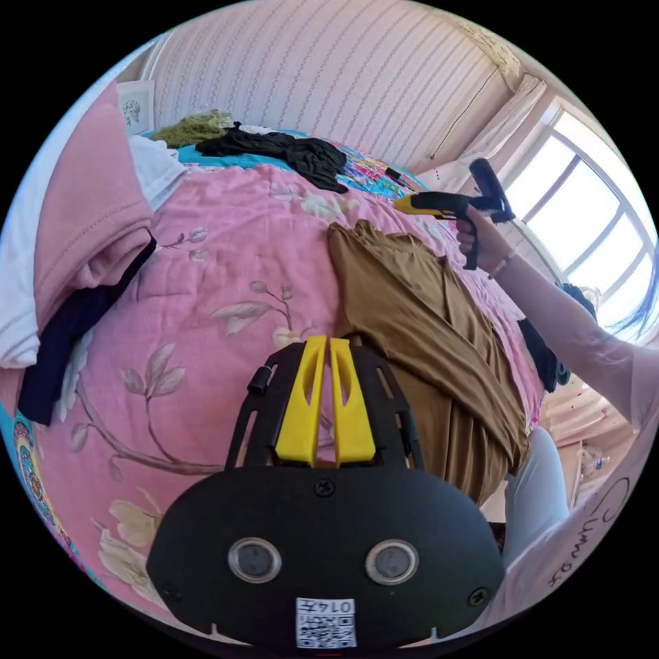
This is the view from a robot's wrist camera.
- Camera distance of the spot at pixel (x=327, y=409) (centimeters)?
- 18.4 cm.
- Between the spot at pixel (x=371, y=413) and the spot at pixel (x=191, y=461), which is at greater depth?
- The spot at pixel (x=191, y=461).
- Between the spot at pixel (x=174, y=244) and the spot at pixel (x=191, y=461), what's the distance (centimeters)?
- 27.1 cm.
